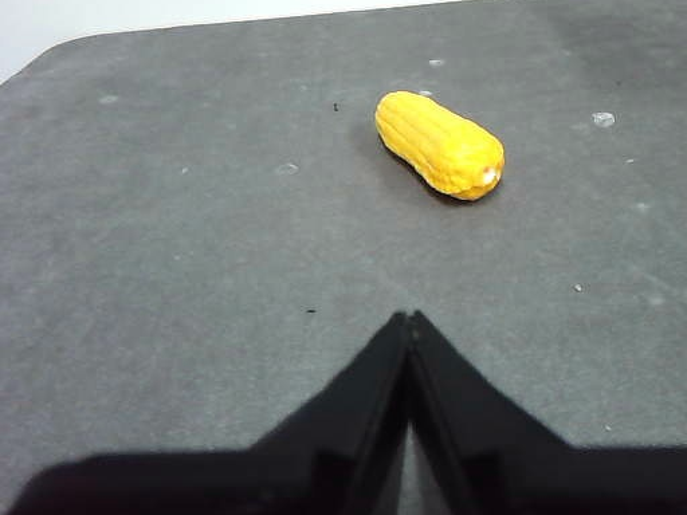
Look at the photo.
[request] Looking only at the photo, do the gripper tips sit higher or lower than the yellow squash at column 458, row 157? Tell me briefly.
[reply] The gripper tips are lower in the photo.
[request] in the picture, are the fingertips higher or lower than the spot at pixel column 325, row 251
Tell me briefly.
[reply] The fingertips are lower in the picture.
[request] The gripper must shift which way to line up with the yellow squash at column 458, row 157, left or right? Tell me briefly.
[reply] Pretty sure it's right.
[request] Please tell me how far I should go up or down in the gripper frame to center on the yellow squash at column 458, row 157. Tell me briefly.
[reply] It's 2.4 cm down in the gripper's frame.
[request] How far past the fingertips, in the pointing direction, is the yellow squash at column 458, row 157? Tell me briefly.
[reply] About 23.3 cm, forward only.
